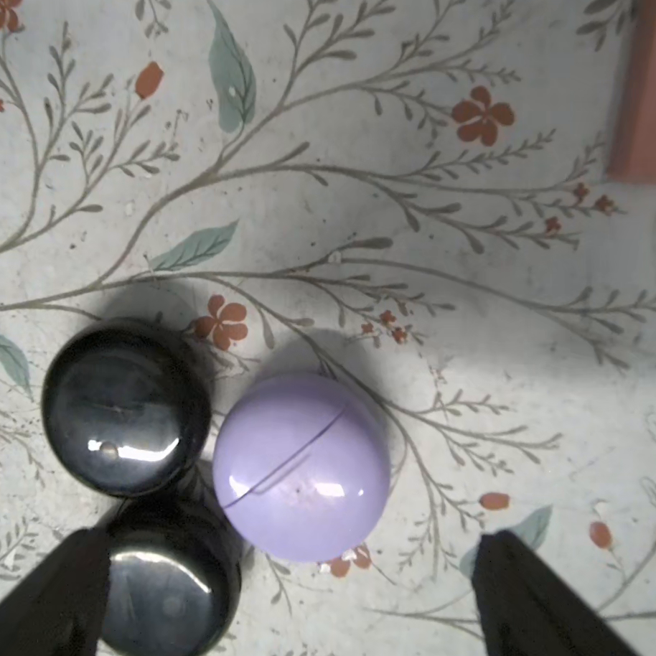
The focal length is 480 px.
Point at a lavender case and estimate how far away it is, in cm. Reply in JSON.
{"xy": [301, 466], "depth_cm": 12.5}
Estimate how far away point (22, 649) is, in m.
0.067
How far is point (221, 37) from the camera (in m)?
0.133
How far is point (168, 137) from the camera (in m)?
0.139
